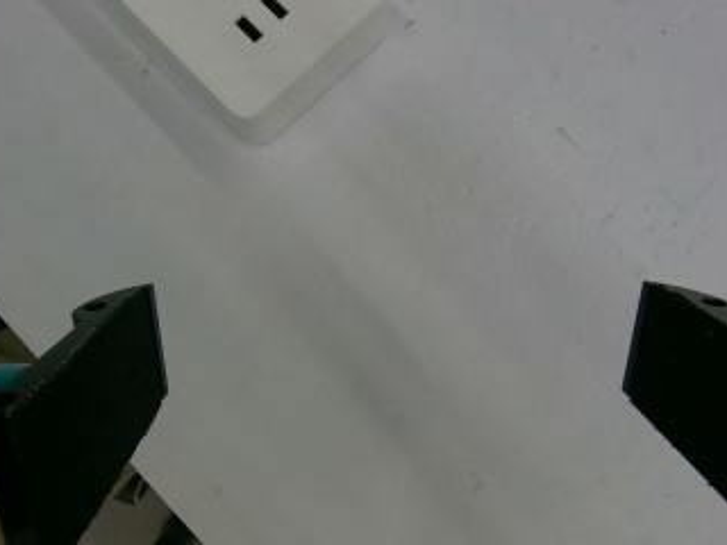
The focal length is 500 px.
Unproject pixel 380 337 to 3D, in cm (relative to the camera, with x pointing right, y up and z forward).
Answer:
(0.7, -2.8, 21.3)

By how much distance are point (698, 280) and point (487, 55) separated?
13.6 cm

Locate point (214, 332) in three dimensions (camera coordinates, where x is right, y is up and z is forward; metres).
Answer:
(-0.064, -0.026, 0.210)

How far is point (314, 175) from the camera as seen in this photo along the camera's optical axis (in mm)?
219

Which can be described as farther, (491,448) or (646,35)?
(646,35)

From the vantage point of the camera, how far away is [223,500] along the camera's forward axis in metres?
0.203

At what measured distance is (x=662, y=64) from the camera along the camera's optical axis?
0.757ft

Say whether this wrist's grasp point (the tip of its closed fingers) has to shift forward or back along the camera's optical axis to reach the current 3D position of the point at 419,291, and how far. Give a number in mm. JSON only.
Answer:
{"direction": "forward", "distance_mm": 103}

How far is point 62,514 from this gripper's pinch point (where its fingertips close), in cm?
7.0

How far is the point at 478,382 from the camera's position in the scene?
0.696 ft

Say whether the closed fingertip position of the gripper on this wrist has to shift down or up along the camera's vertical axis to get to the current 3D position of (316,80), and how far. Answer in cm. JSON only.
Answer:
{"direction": "up", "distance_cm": 8.8}

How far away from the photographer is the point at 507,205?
0.221m

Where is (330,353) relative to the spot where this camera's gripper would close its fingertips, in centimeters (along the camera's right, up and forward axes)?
(-1.8, -2.8, 9.8)

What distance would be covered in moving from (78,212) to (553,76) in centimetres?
22.3

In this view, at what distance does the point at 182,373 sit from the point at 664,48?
26.1 cm

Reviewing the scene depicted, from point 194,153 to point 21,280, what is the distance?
94 mm

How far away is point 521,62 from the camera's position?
0.228 m

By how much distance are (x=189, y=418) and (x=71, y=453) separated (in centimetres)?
14.8

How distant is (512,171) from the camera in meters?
0.223

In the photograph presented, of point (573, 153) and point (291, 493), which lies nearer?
point (291, 493)

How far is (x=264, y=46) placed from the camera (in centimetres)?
19.4

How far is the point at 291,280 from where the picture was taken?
21.4 centimetres

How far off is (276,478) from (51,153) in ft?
0.575

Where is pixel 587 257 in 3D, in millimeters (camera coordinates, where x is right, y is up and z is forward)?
(97, 6, 220)
